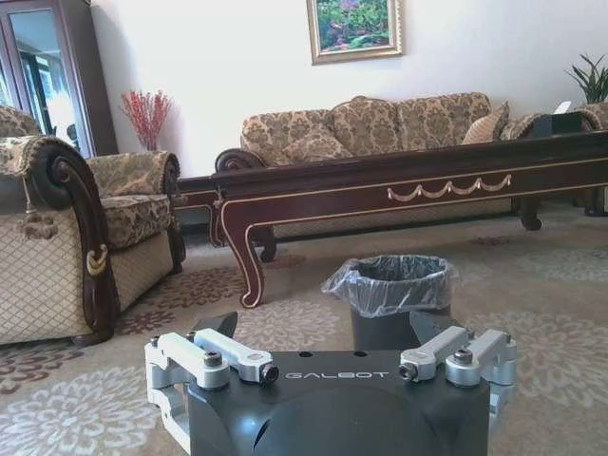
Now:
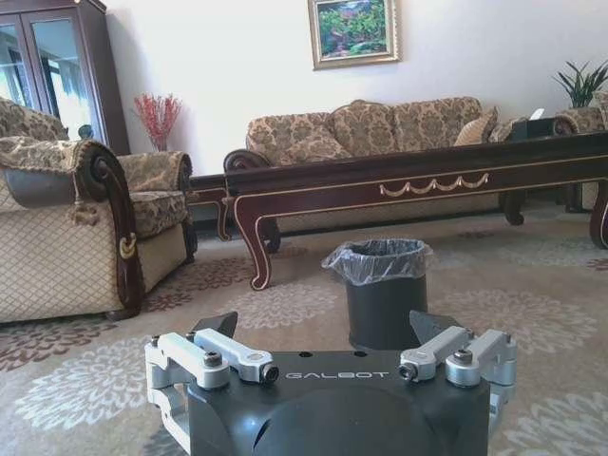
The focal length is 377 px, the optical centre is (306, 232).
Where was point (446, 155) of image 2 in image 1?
[463, 154]
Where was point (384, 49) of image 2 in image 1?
[386, 42]
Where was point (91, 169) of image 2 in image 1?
[48, 171]
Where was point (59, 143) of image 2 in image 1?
[7, 141]
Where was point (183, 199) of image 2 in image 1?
[168, 204]
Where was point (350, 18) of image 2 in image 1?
[350, 9]
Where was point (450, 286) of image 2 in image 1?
[470, 305]
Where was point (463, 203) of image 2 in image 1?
[473, 206]
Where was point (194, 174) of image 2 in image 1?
[182, 175]
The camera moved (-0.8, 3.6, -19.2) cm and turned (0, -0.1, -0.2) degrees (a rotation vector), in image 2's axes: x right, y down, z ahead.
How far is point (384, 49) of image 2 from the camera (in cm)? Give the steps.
In image 1: (386, 42)
Lens distortion: small
Without the rotation = (386, 42) rotated by (0, 0.1, 0.2) degrees = (387, 42)
Parallax in y = 42 - 49 = -7 px, too small to triangulate
Depth ≈ 338.6 cm
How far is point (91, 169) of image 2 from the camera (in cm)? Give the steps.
In image 1: (48, 171)
Lens distortion: small
Without the rotation = (48, 171) rotated by (0, 0.1, 0.2) degrees = (49, 170)
Parallax in x = 49 - 91 = -42 px
Pixels from centre = 49 - 306 = -257 px
Depth = (focal length · move right - pixels from centre · move ahead) / parallax = (377 · (-0.8) - (-257) · (-19.2)) / (-42) = (-301.6 - 4934.4) / (-42) = -5236 / (-42) = 124.7 cm
